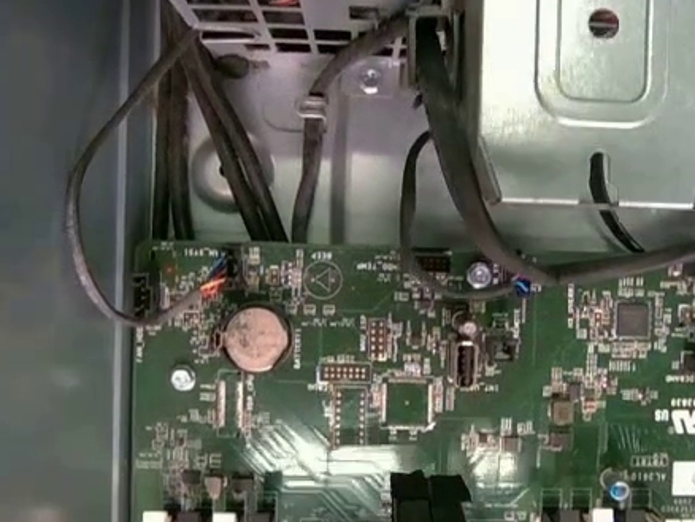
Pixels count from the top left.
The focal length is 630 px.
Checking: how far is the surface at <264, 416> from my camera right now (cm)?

Looks like 20.5 centimetres.

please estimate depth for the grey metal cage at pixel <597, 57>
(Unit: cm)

11.9 centimetres from the camera.

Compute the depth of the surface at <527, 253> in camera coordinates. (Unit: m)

Close to 0.216 metres.

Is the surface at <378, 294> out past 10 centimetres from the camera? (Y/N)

Y

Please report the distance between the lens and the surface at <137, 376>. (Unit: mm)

206 millimetres from the camera.

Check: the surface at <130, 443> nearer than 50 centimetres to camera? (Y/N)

Y

